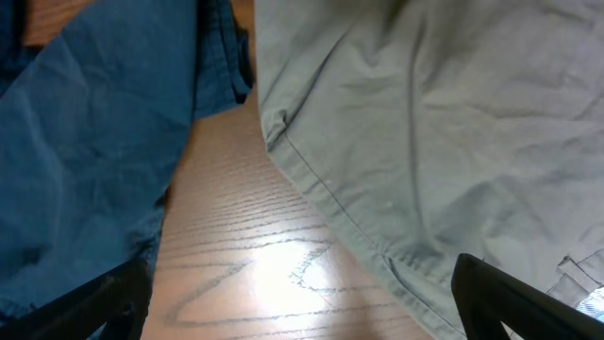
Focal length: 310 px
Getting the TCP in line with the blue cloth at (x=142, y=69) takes 13.7 centimeters to the left and 4.0 centimeters up.
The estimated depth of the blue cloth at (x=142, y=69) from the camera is 26.2 centimeters.
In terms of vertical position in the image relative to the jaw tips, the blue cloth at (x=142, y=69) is further up.
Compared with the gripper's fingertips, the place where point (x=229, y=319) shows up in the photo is lower.
